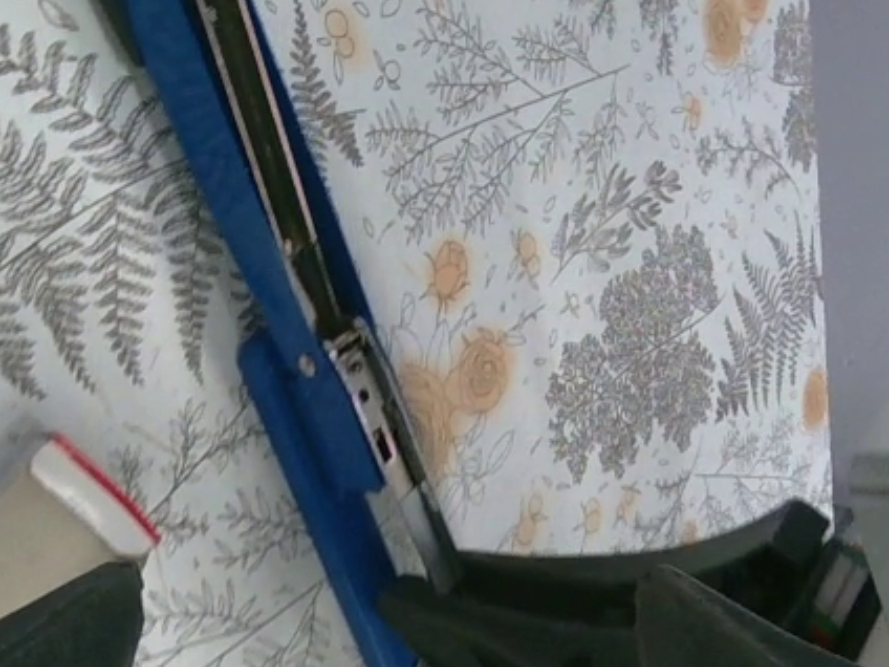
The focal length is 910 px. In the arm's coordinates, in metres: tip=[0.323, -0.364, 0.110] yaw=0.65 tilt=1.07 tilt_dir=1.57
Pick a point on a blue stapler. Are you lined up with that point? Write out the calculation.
Blue stapler: pixel (321, 380)
Spot straight below the gripper: (92, 514)
Gap right in the image ≈ 0.051 m
Gap up in the image ≈ 0.032 m
Image right, in the arm's axes = (cos(yaw), sin(yaw)) = (cos(0.65), sin(0.65)) = (0.796, 0.605)
Image up, in the arm's axes = (-sin(yaw), cos(yaw)) = (-0.605, 0.796)
Move = gap right × image right + gap up × image up = 0.051 × (0.796, 0.605) + 0.032 × (-0.605, 0.796) = (0.021, 0.056) m
New position = tip + move = (0.323, -0.364) + (0.021, 0.056) = (0.344, -0.308) m
Length of the move = √(0.021² + 0.056²) = 0.060 m
Lined up (within 0.02 m)? 0.060 ≥ 0.02, so no
